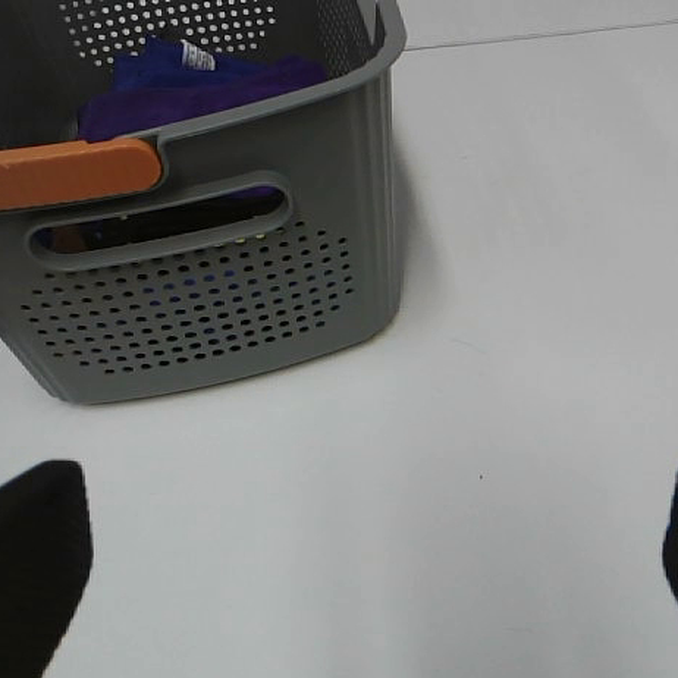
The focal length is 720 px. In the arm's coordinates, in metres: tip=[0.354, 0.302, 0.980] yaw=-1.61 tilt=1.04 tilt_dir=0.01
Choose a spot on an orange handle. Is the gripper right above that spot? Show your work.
Orange handle: pixel (33, 173)
Spot straight below the gripper: below the picture
Gap right in the picture ≈ -0.142 m
Gap up in the picture ≈ 0.176 m
Picture right, in the arm's axes = (cos(yaw), sin(yaw)) = (cos(-1.61), sin(-1.61)) = (-0.039, -0.999)
Picture up, in the arm's axes = (-sin(yaw), cos(yaw)) = (0.999, -0.039)
Move = gap right · picture right + gap up · picture up = -0.142 · (-0.039, -0.999) + 0.176 · (0.999, -0.039) = (0.181, 0.135) m
New position = tip + move = (0.354, 0.302) + (0.181, 0.135) = (0.535, 0.437) m
Distance to move = √(0.181² + 0.135²) = 0.226 m
Lined up (within 0.02 m)? 0.226 ≥ 0.02, so no
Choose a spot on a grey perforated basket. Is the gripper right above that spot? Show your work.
Grey perforated basket: pixel (207, 292)
Spot straight below the gripper: below the picture
Gap right in the picture ≈ -0.101 m
Gap up in the picture ≈ 0.195 m
Picture right, in the arm's axes = (cos(yaw), sin(yaw)) = (cos(-1.61), sin(-1.61)) = (-0.039, -0.999)
Picture up, in the arm's axes = (-sin(yaw), cos(yaw)) = (0.999, -0.039)
Move = gap right · picture right + gap up · picture up = -0.101 · (-0.039, -0.999) + 0.195 · (0.999, -0.039) = (0.199, 0.093) m
New position = tip + move = (0.354, 0.302) + (0.199, 0.093) = (0.553, 0.395) m
Distance to move = √(0.199² + 0.093²) = 0.220 m
Lined up (within 0.02 m)? 0.220 ≥ 0.02, so no
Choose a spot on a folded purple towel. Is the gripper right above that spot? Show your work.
Folded purple towel: pixel (162, 107)
Spot straight below the gripper: below the picture
Gap right in the picture ≈ -0.163 m
Gap up in the picture ≈ 0.379 m
Picture right, in the arm's axes = (cos(yaw), sin(yaw)) = (cos(-1.61), sin(-1.61)) = (-0.039, -0.999)
Picture up, in the arm's axes = (-sin(yaw), cos(yaw)) = (0.999, -0.039)
Move = gap right · picture right + gap up · picture up = -0.163 · (-0.039, -0.999) + 0.379 · (0.999, -0.039) = (0.385, 0.148) m
New position = tip + move = (0.354, 0.302) + (0.385, 0.148) = (0.739, 0.450) m
Distance to move = √(0.385² + 0.148²) = 0.412 m
Lined up (within 0.02 m)? 0.412 ≥ 0.02, so no
